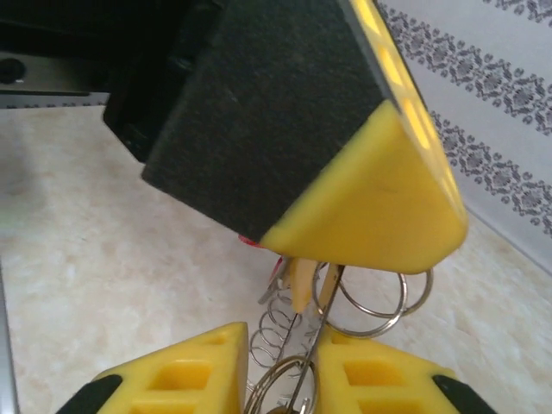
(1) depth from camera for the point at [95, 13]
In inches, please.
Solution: 2.4 inches
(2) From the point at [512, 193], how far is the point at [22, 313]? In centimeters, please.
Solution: 74.4 centimeters
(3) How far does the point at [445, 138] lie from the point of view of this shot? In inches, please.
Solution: 27.3 inches
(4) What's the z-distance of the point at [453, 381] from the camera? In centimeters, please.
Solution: 6.1 centimeters
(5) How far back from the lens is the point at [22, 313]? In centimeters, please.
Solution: 30.9 centimeters
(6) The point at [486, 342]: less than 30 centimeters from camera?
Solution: Nope
